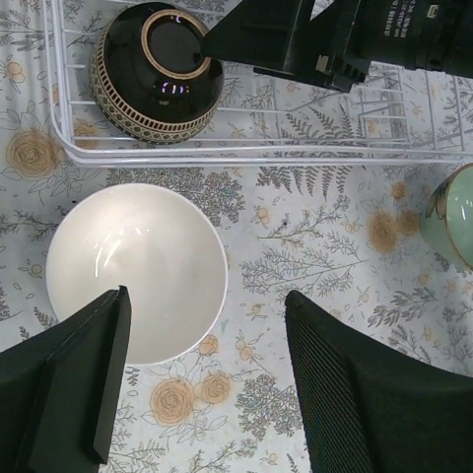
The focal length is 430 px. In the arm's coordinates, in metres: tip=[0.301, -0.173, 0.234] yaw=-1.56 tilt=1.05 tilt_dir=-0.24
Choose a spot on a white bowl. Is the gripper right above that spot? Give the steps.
White bowl: pixel (137, 241)
Spot straight below the gripper: (103, 294)
Error right in the image ≈ 0.017 m
Error up in the image ≈ 0.040 m
Image right, in the arm's axes = (cos(yaw), sin(yaw)) = (cos(-1.56), sin(-1.56)) = (0.011, -1.000)
Image up, in the arm's axes = (-sin(yaw), cos(yaw)) = (1.000, 0.011)
Move = error right · image right + error up · image up = 0.017 · (0.011, -1.000) + 0.040 · (1.000, 0.011) = (0.040, -0.017) m
Goal = tip + move = (0.301, -0.173) + (0.040, -0.017) = (0.341, -0.190) m
Length of the move = √(0.040² + (-0.017)²) = 0.043 m
Lined up (within 0.02 m)? 0.043 ≥ 0.02, so no
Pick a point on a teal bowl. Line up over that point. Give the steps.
Teal bowl: pixel (471, 219)
Spot straight below the gripper: (103, 294)
Error right in the image ≈ 0.403 m
Error up in the image ≈ 0.085 m
Image right, in the arm's axes = (cos(yaw), sin(yaw)) = (cos(-1.56), sin(-1.56)) = (0.011, -1.000)
Image up, in the arm's axes = (-sin(yaw), cos(yaw)) = (1.000, 0.011)
Move = error right · image right + error up · image up = 0.403 · (0.011, -1.000) + 0.085 · (1.000, 0.011) = (0.089, -0.402) m
Goal = tip + move = (0.301, -0.173) + (0.089, -0.402) = (0.390, -0.575) m
Length of the move = √(0.089² + (-0.402)²) = 0.412 m
Already lined up (within 0.02 m)? 0.412 ≥ 0.02, so no
